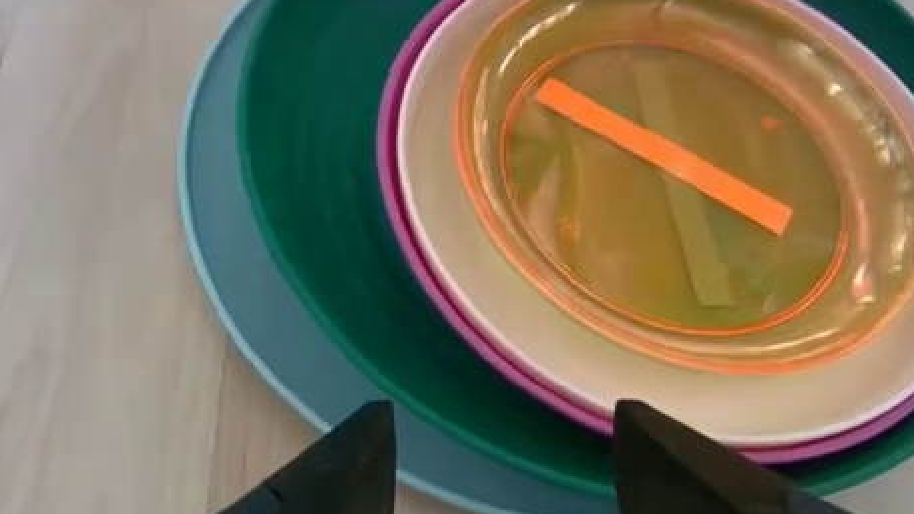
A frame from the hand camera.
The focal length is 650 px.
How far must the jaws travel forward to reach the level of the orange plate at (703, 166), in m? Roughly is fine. Roughly 0.13 m.
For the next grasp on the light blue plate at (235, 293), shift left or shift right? Left for the light blue plate at (235, 293).
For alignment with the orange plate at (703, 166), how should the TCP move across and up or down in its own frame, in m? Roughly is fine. The gripper should go 0.08 m to the right and 0.03 m up.
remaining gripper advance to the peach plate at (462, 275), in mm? 76 mm forward.
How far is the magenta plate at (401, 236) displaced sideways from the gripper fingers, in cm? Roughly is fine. Maybe 2 cm to the left.
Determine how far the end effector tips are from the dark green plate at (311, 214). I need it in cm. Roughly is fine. approx 11 cm
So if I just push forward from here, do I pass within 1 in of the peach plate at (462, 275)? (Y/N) Y
